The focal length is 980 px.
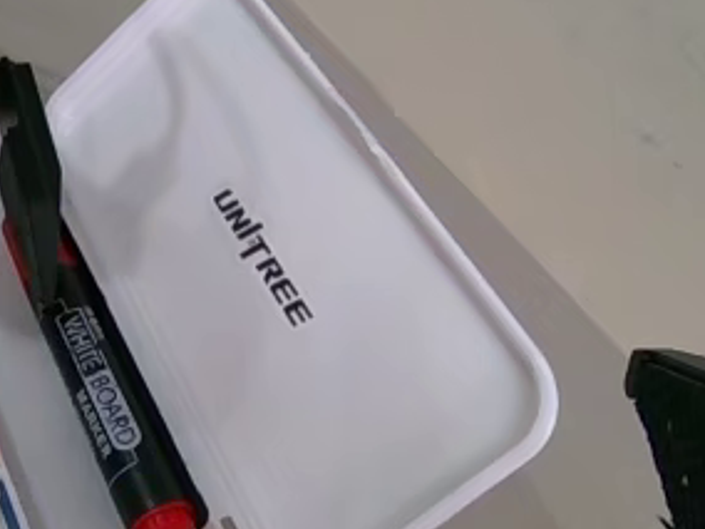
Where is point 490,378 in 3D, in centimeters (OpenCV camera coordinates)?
(3.1, 2.7, 23.0)

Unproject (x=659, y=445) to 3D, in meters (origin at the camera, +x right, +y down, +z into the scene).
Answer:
(0.030, 0.018, 0.101)

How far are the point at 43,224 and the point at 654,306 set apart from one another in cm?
23.8

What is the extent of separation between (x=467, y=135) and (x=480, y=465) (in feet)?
0.784

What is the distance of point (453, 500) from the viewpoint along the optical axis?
0.224m

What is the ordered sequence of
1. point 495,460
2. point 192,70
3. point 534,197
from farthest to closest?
point 534,197
point 192,70
point 495,460

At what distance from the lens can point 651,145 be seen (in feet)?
1.582

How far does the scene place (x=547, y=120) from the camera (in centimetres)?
46.9

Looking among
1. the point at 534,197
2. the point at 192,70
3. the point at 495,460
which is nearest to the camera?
the point at 495,460

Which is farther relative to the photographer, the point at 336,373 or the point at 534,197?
the point at 534,197

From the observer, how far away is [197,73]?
311 mm

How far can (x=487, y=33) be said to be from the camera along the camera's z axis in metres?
0.511

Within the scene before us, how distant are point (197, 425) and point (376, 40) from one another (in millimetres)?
262

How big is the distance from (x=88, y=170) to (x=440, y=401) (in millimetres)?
153

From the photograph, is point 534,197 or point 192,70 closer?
point 192,70

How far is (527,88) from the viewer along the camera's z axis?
484 millimetres

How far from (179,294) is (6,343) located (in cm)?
5.5

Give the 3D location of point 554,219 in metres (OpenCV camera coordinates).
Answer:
(0.082, -0.018, 0.415)

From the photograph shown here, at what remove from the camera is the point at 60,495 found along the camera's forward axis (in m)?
0.255

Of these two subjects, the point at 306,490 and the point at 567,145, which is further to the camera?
the point at 567,145

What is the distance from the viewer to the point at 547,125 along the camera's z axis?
467mm

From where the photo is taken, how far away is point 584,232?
0.416m

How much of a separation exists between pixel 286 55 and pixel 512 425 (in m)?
0.134
